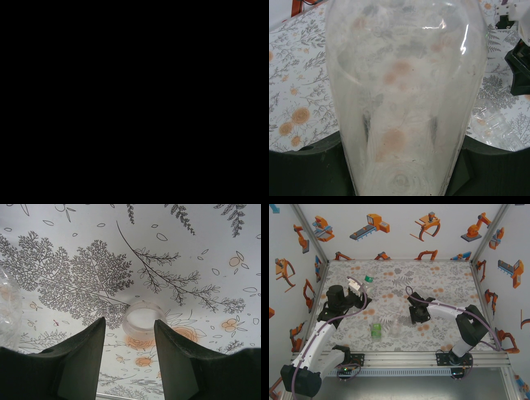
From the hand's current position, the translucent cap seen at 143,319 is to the right.
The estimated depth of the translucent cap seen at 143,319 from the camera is 15 centimetres.
